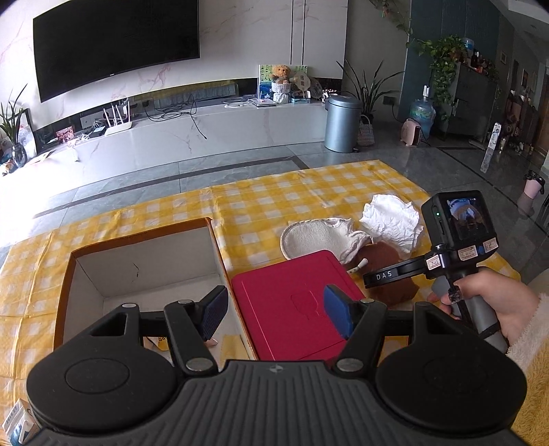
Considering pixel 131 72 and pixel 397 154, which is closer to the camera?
pixel 131 72

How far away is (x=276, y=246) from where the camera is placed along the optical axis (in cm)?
45.3

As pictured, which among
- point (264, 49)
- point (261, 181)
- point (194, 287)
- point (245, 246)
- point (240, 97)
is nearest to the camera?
point (194, 287)

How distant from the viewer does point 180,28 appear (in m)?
1.16

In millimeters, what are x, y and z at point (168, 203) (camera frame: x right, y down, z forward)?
(-243, -57, 551)

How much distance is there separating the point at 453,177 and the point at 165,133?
210.4 centimetres

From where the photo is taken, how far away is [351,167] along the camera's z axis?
708 millimetres

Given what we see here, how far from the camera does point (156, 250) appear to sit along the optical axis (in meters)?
0.33

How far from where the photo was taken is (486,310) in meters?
0.18

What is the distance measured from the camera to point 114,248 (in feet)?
0.98

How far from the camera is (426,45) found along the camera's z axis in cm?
167.0

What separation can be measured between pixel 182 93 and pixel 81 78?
2.525ft

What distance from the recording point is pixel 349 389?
0.05 metres

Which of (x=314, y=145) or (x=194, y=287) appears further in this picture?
(x=314, y=145)

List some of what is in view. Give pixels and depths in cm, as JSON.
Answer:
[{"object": "open box", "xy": [144, 260], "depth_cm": 33.1}, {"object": "red lid", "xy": [292, 302], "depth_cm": 23.6}]

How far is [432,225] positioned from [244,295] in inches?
8.20

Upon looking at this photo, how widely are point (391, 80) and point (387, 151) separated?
883mm

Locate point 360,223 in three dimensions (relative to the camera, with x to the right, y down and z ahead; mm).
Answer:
(172, -11, 504)
